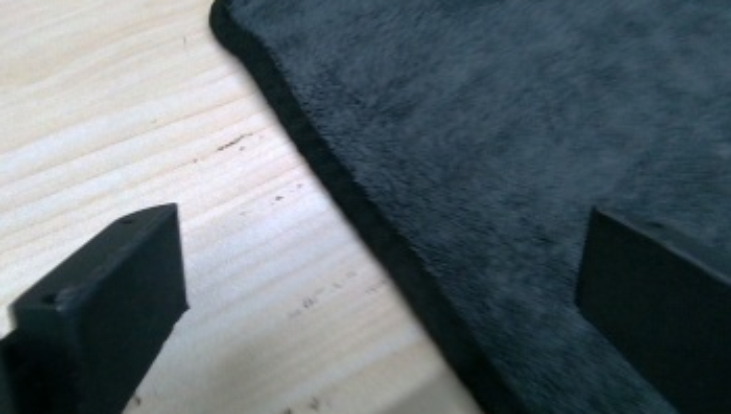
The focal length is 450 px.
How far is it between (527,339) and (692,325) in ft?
0.185

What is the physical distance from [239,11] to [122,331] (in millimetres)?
146

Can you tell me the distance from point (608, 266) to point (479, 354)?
0.046 metres

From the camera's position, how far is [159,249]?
83 millimetres

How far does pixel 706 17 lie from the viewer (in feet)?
0.631

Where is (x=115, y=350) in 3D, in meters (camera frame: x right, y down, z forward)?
(-0.039, 0.022, 0.069)

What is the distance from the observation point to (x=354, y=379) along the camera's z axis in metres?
0.117

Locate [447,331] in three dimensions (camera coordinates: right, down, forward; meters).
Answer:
(0.022, 0.033, 0.125)

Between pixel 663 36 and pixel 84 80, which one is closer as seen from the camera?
pixel 84 80

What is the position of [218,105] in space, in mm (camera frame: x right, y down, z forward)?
(-52, -35, 155)

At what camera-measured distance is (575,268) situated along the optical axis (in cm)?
13.5

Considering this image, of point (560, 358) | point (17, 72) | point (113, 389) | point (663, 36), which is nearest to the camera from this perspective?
point (113, 389)

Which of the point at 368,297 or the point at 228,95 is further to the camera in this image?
the point at 228,95

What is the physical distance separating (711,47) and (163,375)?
0.227 meters

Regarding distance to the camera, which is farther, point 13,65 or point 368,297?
point 13,65

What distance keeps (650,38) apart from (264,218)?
0.168m

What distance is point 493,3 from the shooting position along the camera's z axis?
0.189 metres

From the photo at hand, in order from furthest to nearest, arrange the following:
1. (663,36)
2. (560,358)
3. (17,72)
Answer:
(663,36), (17,72), (560,358)

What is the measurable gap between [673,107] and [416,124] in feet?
0.310

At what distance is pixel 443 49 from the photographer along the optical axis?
0.175m

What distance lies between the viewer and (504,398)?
0.117m

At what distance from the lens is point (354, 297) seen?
127mm

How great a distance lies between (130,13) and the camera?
173 mm
